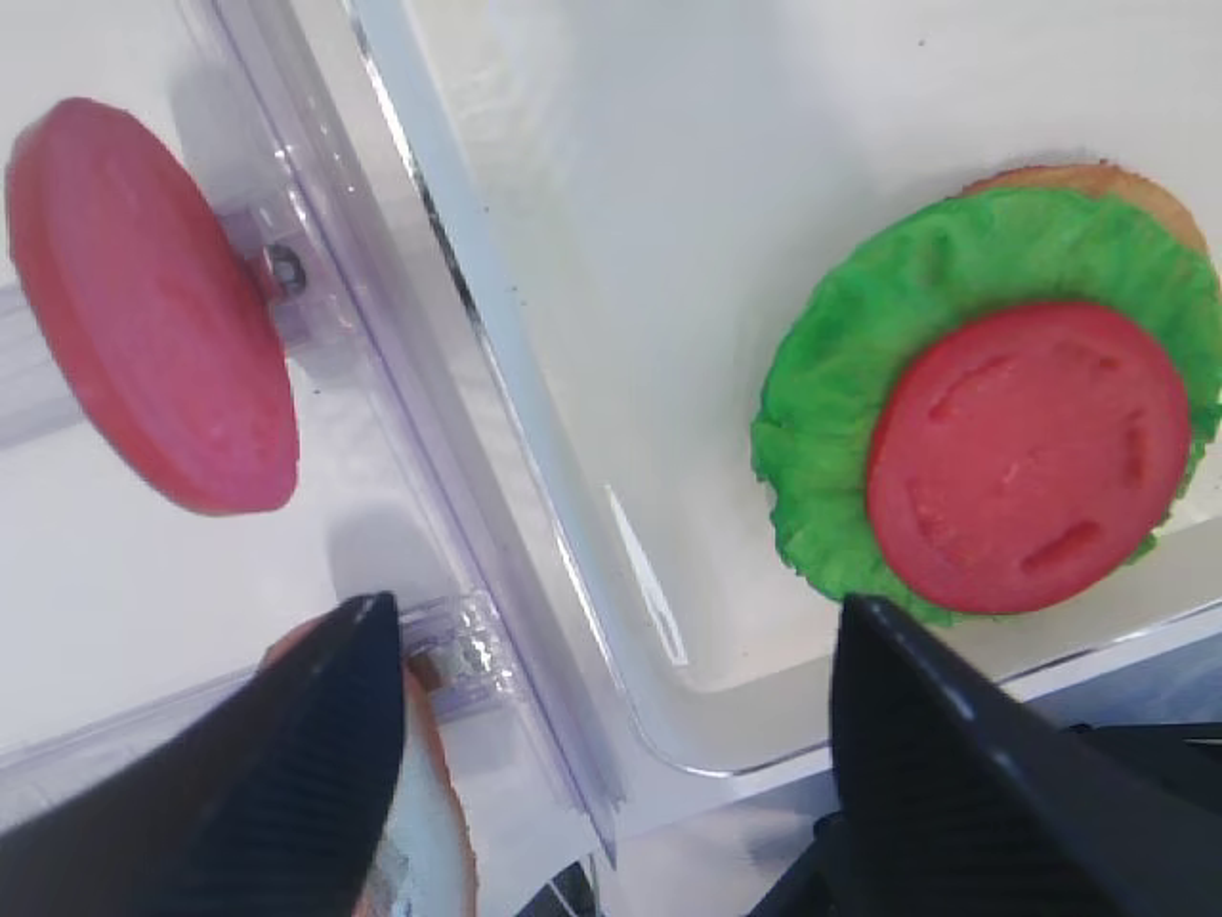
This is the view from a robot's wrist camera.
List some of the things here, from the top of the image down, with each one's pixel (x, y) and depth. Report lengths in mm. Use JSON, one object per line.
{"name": "white plastic tray", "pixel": [636, 201], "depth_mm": 223}
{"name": "green lettuce leaf", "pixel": [949, 264], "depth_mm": 217}
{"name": "red oval toy food", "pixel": [165, 339], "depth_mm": 152}
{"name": "red tomato slice", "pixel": [1032, 449], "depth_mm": 225}

